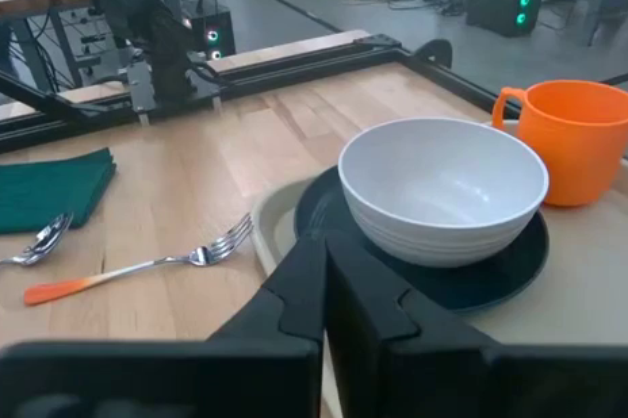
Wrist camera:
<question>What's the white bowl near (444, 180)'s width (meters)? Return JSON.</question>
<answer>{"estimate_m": 0.138}</answer>
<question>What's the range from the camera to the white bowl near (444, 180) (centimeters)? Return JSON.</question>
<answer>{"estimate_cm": 38.8}</answer>
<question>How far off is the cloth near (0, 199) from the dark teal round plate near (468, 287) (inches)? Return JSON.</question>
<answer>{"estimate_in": 19.2}</answer>
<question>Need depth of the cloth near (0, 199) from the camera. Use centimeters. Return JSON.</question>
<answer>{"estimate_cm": 48.8}</answer>
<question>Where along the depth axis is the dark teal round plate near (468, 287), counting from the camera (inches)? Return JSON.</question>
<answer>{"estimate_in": 12.2}</answer>
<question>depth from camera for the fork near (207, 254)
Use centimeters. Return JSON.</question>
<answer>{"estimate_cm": 39.2}</answer>
